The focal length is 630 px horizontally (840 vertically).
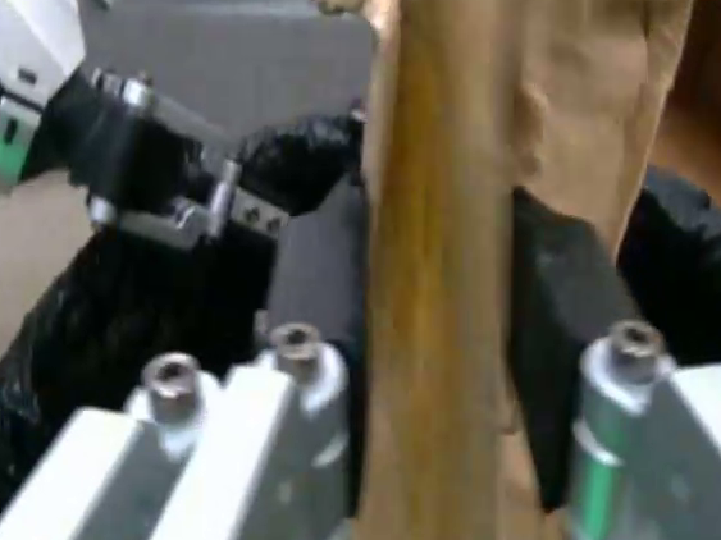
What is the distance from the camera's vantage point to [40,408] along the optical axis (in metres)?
0.222

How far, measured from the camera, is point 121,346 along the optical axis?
0.255 metres

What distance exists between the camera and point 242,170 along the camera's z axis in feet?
0.834

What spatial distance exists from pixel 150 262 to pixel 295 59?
56.8 cm

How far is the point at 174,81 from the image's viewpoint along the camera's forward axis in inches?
29.94

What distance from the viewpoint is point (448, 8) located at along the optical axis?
0.102 meters

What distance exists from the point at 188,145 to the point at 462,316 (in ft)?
0.480

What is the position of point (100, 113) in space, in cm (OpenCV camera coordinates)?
(-8.6, -3.9, 20.7)

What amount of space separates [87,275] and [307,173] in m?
0.093

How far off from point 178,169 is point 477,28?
0.505 feet

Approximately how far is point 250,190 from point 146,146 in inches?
2.16

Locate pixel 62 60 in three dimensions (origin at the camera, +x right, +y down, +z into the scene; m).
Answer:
(-0.101, -0.053, 0.210)

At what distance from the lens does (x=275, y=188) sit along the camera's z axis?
0.887 feet

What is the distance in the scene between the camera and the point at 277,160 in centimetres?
26.7

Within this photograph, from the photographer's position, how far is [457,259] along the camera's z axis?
110 mm

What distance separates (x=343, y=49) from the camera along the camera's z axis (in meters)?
0.802

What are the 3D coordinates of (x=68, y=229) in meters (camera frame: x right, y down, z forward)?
(-0.338, -0.036, 0.726)
